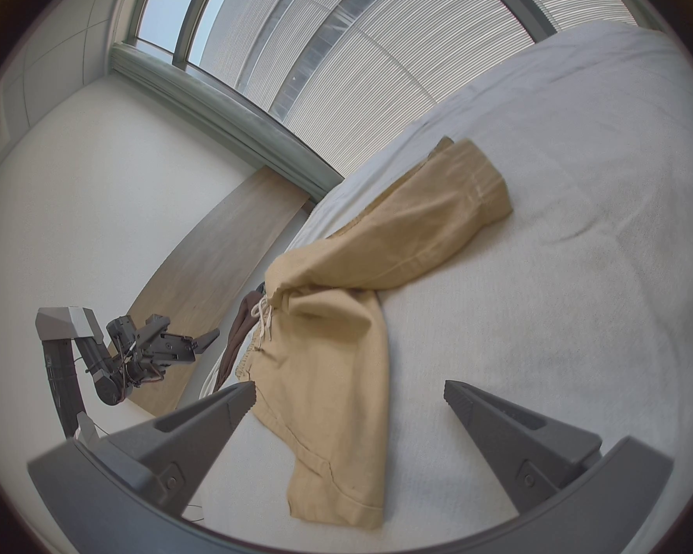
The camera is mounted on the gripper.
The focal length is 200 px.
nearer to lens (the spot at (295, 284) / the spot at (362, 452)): The spot at (362, 452)
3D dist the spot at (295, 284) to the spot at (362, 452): 177 millimeters
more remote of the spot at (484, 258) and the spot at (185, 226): The spot at (185, 226)
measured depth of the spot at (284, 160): 1131 millimeters
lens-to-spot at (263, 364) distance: 301 millimeters
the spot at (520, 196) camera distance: 118 millimeters
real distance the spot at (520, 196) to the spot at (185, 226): 1278 millimeters
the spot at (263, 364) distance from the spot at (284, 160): 1231 millimeters
